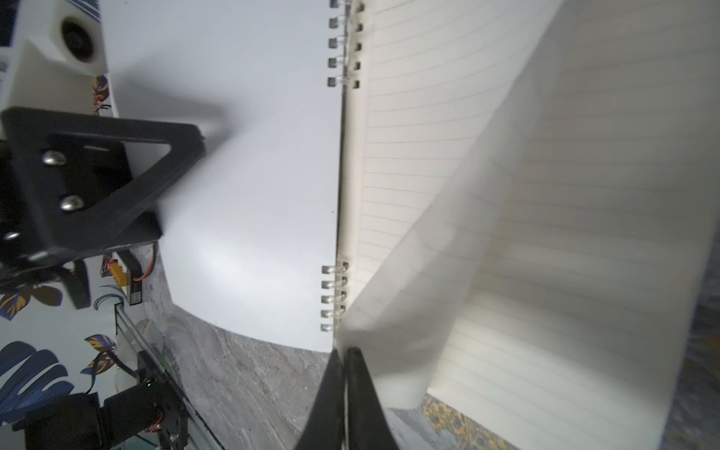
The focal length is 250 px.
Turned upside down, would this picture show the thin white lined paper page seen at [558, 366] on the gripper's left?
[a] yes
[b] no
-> a
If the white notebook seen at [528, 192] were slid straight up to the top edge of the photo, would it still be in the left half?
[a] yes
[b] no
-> b
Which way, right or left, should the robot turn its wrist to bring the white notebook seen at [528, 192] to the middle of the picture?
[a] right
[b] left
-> a
